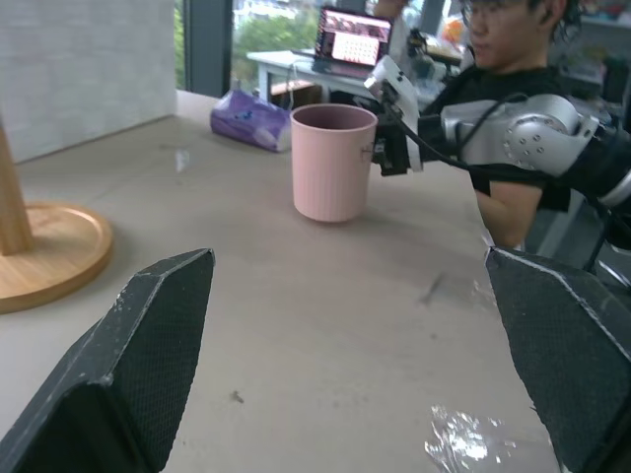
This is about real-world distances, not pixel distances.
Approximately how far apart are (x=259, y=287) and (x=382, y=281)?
0.107 m

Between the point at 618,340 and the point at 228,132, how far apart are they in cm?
57.0

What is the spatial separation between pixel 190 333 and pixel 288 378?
172mm

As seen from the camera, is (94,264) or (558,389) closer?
(558,389)

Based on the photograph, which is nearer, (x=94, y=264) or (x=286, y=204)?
(x=94, y=264)

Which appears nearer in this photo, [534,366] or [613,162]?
[534,366]

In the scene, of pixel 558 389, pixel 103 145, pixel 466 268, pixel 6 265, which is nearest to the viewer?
pixel 558 389

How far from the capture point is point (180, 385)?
78 millimetres

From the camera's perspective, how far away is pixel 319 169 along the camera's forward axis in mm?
372

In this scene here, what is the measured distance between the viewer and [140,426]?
0.205ft

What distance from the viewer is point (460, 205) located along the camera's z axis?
0.504 meters

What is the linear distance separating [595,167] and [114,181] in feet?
1.580

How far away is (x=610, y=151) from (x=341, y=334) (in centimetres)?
28.2

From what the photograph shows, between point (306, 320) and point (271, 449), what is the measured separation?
0.099m

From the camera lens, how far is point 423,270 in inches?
14.24

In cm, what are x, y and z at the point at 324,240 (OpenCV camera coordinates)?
(0.9, 0.3, 38.1)

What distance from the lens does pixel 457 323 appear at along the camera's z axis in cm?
30.6

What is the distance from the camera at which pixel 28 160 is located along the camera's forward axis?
456 mm

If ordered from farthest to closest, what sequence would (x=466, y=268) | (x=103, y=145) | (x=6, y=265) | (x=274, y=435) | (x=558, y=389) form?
(x=103, y=145) > (x=466, y=268) > (x=6, y=265) > (x=274, y=435) > (x=558, y=389)

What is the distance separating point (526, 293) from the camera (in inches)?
3.34

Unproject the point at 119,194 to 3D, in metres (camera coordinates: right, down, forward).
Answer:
(-0.208, -0.046, 0.412)

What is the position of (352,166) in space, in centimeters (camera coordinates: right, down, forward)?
(3.5, -6.9, 37.1)

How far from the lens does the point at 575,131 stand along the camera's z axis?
1.113 ft
